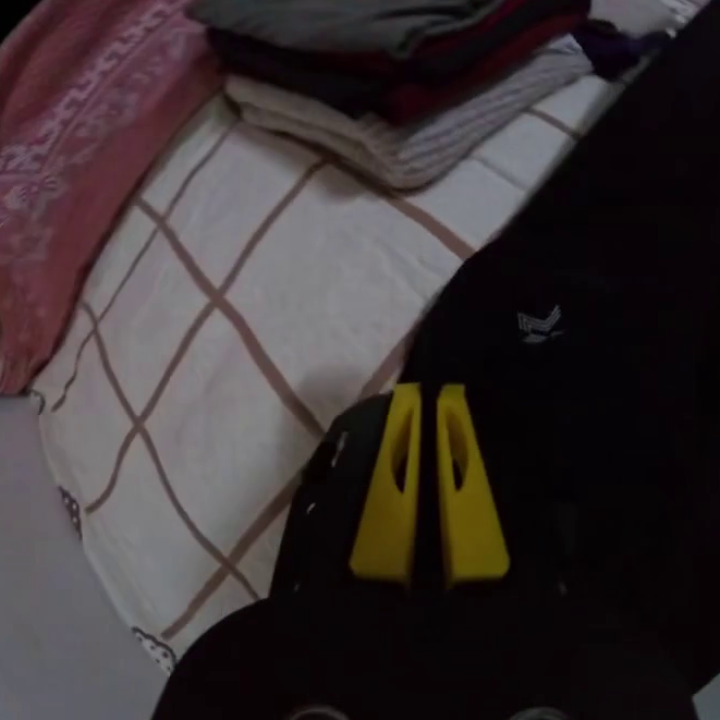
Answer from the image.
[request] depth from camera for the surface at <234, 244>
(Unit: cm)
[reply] 31.3 cm
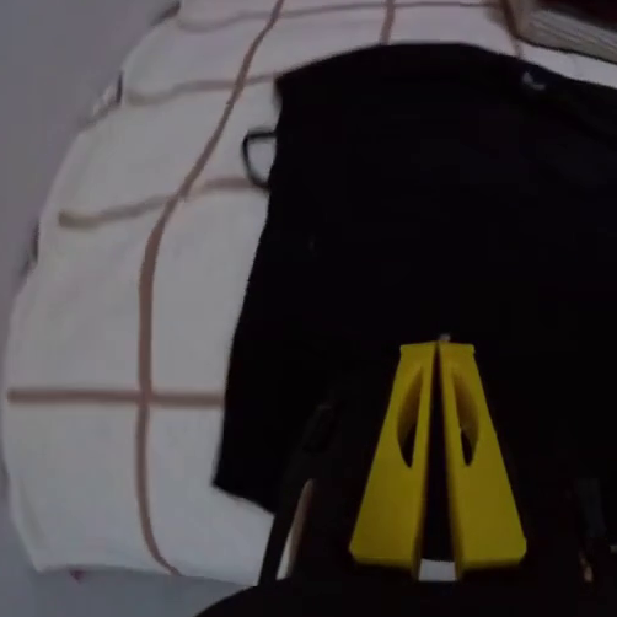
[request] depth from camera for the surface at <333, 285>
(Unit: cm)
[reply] 28.8 cm
